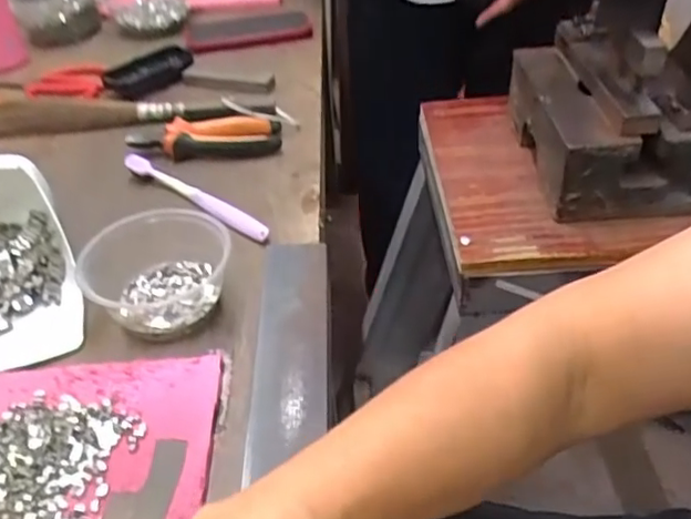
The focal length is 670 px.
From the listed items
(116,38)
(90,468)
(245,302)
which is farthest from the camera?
(116,38)

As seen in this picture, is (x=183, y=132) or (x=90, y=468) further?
(x=183, y=132)

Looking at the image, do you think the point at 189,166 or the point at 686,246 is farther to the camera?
the point at 189,166

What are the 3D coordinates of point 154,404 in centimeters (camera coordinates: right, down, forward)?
(-12.0, 9.1, 41.9)

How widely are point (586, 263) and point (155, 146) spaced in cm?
42.4

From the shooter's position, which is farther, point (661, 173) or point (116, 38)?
point (116, 38)

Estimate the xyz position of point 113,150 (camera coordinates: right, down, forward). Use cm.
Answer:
(-24.3, -11.4, 69.9)

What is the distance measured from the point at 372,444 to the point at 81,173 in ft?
1.625

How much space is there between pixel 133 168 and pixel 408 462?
0.446 metres

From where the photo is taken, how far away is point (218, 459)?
15.69 inches

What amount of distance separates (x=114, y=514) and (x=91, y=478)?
27mm

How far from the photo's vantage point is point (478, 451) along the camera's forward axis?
1.040ft

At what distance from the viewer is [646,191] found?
0.593 meters

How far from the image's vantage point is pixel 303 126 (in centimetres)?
70.6

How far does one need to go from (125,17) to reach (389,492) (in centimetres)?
81.1

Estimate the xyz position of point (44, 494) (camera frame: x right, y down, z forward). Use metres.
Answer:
(-0.168, 0.131, 0.371)

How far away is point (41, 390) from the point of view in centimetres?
43.1

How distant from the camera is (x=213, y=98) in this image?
794 mm

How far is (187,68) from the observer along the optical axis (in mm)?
784

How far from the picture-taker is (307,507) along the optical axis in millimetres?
280

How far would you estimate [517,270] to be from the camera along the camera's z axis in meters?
0.588

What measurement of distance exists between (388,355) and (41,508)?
777 mm

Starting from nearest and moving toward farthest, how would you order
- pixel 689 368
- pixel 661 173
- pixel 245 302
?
pixel 689 368 < pixel 245 302 < pixel 661 173
